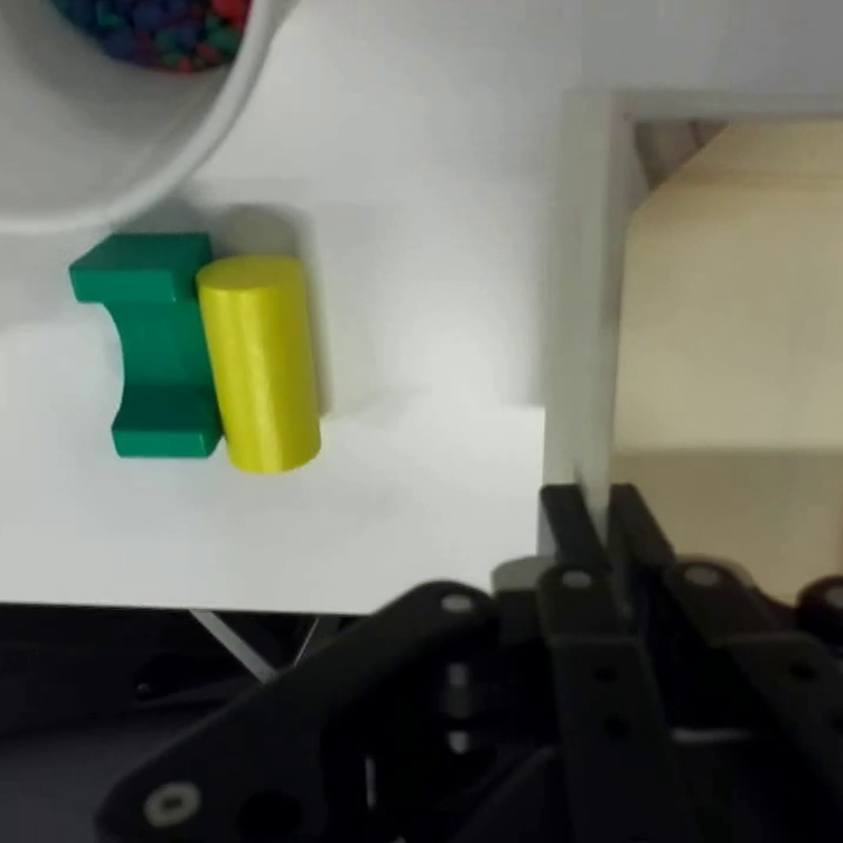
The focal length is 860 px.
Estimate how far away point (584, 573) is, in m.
0.129
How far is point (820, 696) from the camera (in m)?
0.093
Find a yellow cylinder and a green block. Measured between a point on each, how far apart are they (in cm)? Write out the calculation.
Yellow cylinder: pixel (252, 288), depth ≈ 22.9 cm
Green block: pixel (132, 276), depth ≈ 23.0 cm
Gap in the image plane ≈ 3.2 cm
Depth gap = 23.0 − 22.9 = 0.1 cm
Straight-line distance = √(gap in the image plane² + depth gap²) = √(3.2² + 0.1²) = 3.2 cm
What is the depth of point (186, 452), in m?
0.255
